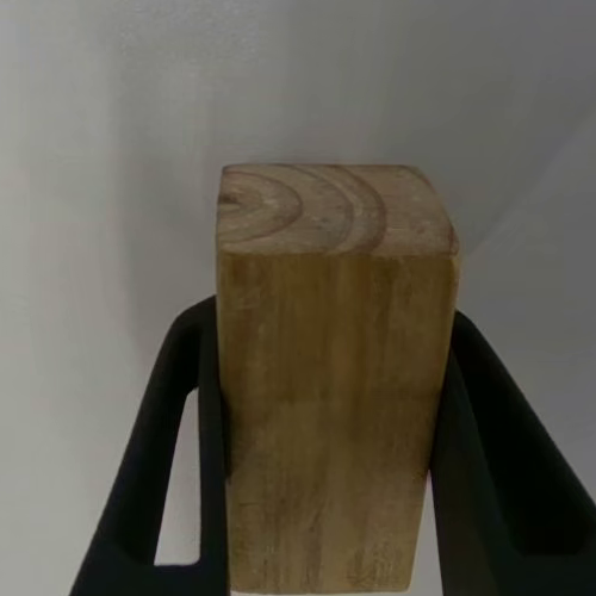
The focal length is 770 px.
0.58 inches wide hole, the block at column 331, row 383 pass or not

no

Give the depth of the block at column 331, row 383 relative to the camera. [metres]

Around 0.104 metres.

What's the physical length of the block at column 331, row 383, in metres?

Around 0.068 metres long.

